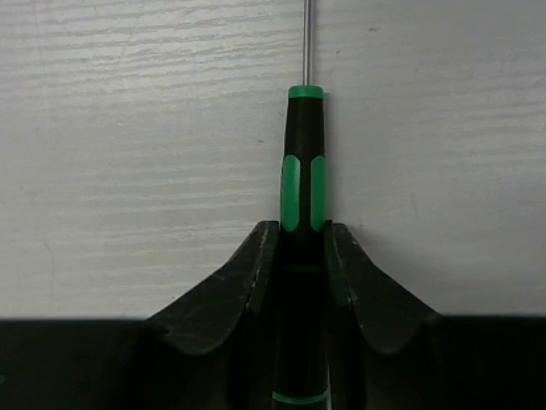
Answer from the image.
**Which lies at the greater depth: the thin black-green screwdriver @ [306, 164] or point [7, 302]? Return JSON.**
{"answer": "point [7, 302]"}

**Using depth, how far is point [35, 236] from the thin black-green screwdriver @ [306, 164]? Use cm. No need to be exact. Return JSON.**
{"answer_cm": 9}

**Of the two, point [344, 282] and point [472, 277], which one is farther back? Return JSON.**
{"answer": "point [472, 277]"}

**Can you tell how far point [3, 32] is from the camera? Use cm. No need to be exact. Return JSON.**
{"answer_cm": 16}

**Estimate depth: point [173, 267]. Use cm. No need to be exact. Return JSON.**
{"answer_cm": 16}

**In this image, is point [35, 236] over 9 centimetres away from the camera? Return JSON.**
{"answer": true}

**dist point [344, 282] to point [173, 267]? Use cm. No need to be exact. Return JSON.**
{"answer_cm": 8}

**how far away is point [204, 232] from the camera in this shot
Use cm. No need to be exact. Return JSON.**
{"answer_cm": 16}

